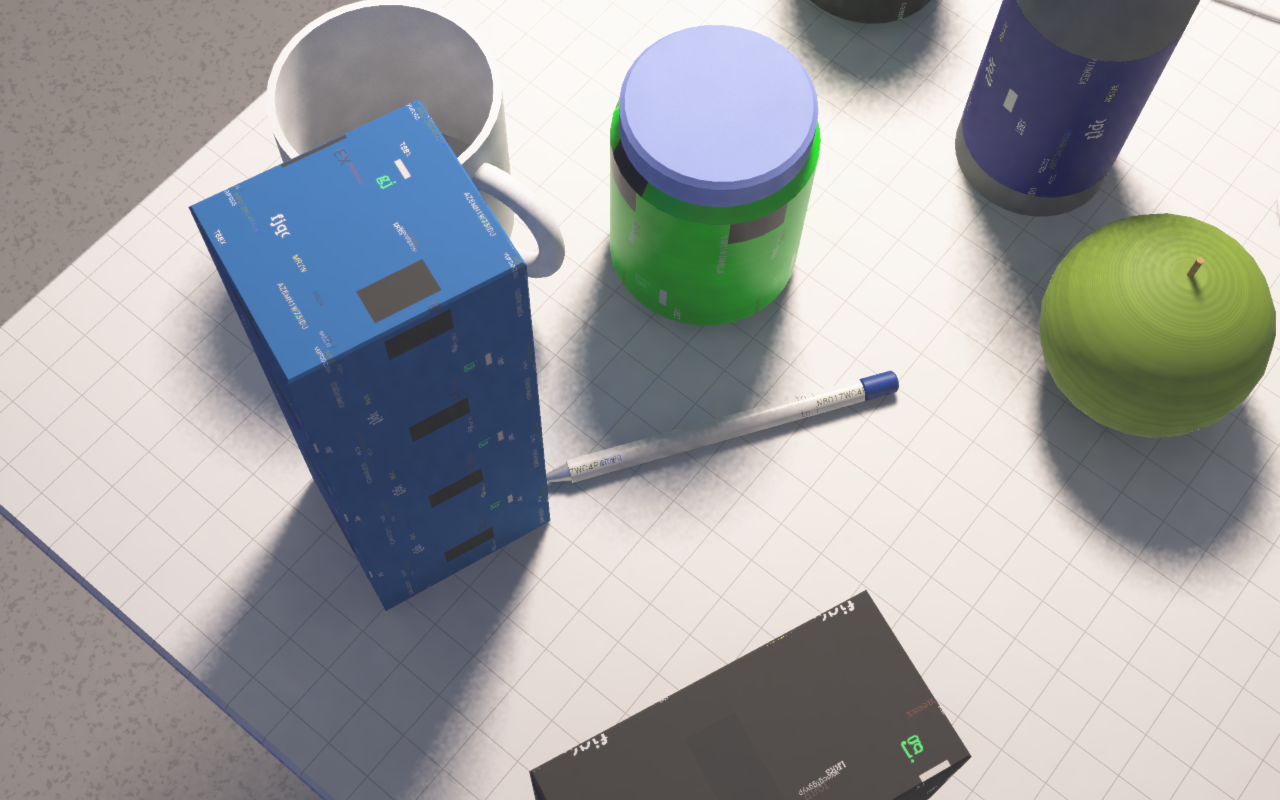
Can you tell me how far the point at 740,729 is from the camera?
0.483m

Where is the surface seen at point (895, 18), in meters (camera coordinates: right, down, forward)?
(0.112, -0.168, 0.680)

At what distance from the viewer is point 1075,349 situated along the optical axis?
0.562 m

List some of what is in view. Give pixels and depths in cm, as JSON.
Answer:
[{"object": "box", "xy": [392, 344], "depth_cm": 40.6}]

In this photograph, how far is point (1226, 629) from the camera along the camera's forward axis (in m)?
0.574

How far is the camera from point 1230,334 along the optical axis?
0.544 metres

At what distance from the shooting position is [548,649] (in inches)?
22.26

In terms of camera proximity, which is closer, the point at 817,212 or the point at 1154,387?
the point at 1154,387

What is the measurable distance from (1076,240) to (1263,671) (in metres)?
0.188

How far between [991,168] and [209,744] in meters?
1.003

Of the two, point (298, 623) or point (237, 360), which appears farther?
point (237, 360)

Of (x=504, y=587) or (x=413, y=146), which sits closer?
(x=413, y=146)

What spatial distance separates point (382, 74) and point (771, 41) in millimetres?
162

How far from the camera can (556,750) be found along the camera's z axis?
21.65 inches

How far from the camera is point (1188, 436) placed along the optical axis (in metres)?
0.606

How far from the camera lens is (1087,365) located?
0.560 meters

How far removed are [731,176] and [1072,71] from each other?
136 mm

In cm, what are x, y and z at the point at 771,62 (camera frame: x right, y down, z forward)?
(4.7, -12.0, 55.2)
